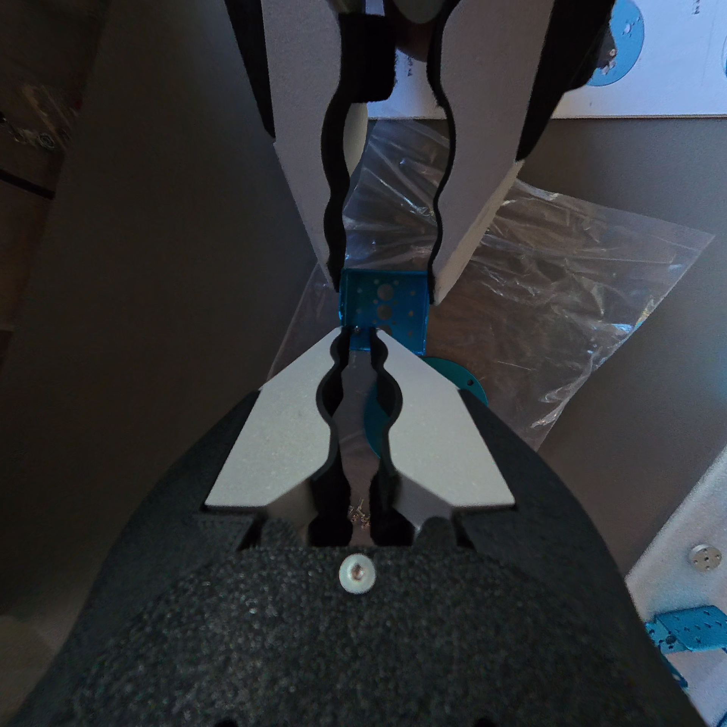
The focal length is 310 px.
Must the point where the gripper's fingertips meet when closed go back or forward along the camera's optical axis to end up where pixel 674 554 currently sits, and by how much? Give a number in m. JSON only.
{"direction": "forward", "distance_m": 0.063}

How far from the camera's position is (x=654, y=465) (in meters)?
0.206

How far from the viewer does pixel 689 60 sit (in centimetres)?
15.8

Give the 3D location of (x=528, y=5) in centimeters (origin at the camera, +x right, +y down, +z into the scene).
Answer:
(3.8, -8.4, 7.1)

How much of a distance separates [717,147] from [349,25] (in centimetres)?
21.5

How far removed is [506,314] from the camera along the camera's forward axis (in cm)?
18.4

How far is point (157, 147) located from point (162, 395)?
14.1 cm

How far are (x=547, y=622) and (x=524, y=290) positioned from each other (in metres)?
0.174

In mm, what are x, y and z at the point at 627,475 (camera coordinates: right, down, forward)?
(179, 76, 207)

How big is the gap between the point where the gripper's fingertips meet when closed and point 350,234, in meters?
0.063

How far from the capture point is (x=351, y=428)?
199mm

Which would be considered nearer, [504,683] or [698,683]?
[504,683]

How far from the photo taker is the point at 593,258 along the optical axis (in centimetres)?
16.8

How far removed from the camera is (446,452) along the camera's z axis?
7.5 centimetres

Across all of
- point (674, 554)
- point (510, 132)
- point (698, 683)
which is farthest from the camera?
point (698, 683)

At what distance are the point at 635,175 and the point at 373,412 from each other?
200 mm

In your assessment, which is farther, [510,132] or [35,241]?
[35,241]

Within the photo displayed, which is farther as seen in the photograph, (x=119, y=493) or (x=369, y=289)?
(x=119, y=493)

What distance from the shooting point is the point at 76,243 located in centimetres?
17.5

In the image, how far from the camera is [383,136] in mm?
165

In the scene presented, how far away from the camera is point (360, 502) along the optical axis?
20.9 centimetres

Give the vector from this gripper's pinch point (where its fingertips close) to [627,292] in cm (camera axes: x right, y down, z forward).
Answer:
(14.3, -2.3, 1.2)

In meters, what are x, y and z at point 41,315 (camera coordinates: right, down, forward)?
(-0.193, -0.028, 0.182)

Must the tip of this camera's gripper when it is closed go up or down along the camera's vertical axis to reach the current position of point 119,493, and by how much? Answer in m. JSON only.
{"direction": "down", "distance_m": 0.103}

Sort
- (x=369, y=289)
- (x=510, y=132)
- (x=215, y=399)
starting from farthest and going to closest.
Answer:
(x=215, y=399)
(x=369, y=289)
(x=510, y=132)

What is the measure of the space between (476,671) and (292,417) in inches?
2.45

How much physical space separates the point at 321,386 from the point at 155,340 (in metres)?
0.147
